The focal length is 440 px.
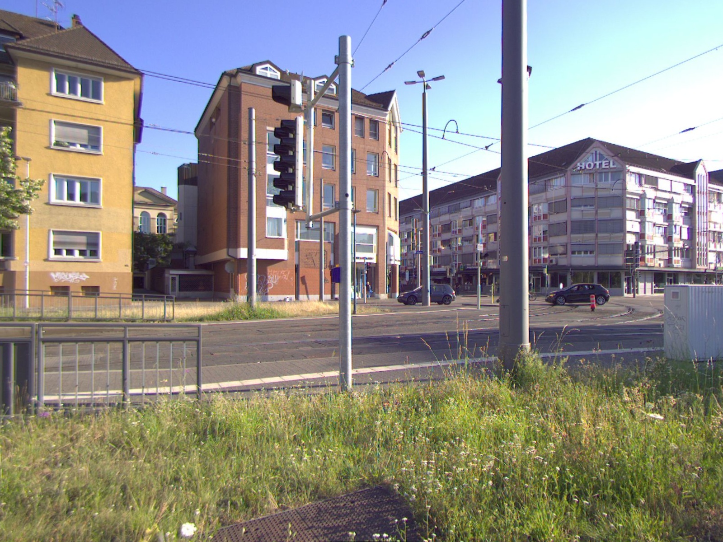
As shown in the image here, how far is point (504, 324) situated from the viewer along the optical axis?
5887mm

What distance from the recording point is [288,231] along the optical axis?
121 ft

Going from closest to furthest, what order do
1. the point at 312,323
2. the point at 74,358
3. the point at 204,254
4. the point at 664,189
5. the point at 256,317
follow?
the point at 74,358 < the point at 312,323 < the point at 256,317 < the point at 204,254 < the point at 664,189

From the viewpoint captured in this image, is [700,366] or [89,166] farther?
[89,166]

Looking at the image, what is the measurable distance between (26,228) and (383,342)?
90.1 feet

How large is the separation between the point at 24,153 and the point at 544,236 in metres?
58.7

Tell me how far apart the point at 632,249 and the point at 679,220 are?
57.8ft

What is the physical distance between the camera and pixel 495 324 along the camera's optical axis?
19.9 feet

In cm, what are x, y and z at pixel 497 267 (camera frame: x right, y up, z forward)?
(184, 5, 597)

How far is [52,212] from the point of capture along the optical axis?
28109 mm

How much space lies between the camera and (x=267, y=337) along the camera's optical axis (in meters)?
10.9

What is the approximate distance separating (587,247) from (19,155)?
66967 mm

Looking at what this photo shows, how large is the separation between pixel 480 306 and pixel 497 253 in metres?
17.4

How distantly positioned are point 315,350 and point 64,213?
2674 centimetres

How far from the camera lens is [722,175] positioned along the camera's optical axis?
77677 mm

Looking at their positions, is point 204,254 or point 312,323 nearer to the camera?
point 312,323

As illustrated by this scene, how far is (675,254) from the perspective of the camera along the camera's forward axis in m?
63.5

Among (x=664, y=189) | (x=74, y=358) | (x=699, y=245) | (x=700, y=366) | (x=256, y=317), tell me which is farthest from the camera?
(x=699, y=245)

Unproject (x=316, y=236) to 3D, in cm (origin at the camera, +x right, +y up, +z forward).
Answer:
(-387, 280, 3829)

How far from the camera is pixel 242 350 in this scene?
9.05 metres

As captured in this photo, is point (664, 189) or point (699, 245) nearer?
point (664, 189)

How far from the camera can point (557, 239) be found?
60584 millimetres

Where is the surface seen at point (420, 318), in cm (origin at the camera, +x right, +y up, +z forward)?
(209, -164, 1583)
